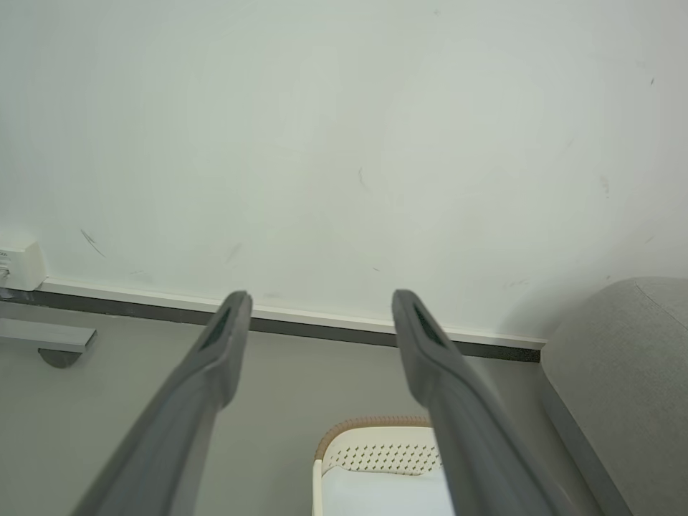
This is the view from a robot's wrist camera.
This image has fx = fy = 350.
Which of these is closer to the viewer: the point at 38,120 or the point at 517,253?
The point at 38,120 is closer to the camera.
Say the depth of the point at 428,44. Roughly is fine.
Estimated at 0.51 meters.
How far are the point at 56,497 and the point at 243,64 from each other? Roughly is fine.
About 0.66 meters, straight-line.
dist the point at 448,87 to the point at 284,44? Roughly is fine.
Close to 0.25 meters.
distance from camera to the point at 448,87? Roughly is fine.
It's about 0.55 meters away.
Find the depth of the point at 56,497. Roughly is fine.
0.41 meters from the camera.
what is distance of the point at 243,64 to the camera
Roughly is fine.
That's 0.50 meters.
